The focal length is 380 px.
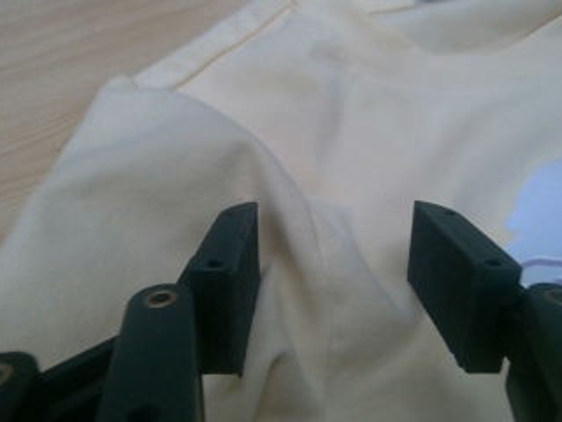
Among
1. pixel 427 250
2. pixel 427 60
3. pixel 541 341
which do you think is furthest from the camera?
pixel 427 60

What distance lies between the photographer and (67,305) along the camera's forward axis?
0.327 ft

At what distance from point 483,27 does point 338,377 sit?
0.563 feet

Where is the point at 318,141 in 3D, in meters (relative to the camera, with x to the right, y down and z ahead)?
(0.015, -0.026, 0.145)

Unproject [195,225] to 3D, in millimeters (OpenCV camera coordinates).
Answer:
(-27, 5, 122)

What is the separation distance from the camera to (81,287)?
0.337 feet

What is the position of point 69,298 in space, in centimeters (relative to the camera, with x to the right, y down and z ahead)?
(-5.5, 2.3, 10.0)

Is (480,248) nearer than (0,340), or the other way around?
(480,248)

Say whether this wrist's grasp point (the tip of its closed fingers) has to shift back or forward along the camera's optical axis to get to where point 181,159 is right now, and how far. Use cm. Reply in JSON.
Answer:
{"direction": "forward", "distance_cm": 1.8}

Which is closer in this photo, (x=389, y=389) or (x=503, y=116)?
(x=389, y=389)

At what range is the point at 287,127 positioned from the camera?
15.0cm

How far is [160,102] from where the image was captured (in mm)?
158

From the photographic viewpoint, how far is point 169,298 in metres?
0.069

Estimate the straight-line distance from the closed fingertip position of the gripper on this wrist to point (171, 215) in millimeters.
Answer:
50

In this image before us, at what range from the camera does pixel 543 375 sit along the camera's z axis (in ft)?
0.188

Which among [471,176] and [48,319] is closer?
[48,319]

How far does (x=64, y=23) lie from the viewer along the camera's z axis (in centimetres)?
18.6

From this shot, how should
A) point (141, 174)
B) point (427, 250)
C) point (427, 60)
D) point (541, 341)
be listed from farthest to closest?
point (427, 60)
point (141, 174)
point (427, 250)
point (541, 341)

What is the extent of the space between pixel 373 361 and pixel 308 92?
11.1 centimetres

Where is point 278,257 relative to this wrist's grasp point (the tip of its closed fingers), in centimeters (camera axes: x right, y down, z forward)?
(-1.5, 0.6, 0.2)

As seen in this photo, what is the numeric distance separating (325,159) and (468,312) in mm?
79

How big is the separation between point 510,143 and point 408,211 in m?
0.053

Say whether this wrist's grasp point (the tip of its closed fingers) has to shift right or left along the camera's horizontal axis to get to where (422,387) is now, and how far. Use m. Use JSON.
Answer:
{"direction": "right", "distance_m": 0.021}

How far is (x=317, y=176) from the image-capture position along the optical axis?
0.134 m

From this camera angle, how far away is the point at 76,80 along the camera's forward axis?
0.550 feet

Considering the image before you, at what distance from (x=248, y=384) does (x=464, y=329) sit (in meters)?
0.051

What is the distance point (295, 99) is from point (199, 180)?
2.28 inches
